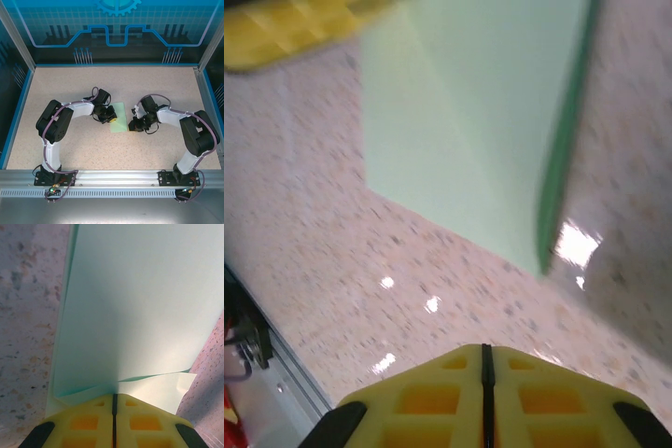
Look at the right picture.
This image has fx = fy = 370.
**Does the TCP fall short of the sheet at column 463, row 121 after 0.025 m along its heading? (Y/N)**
Y.

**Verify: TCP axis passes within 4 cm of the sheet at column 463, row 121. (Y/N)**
N.

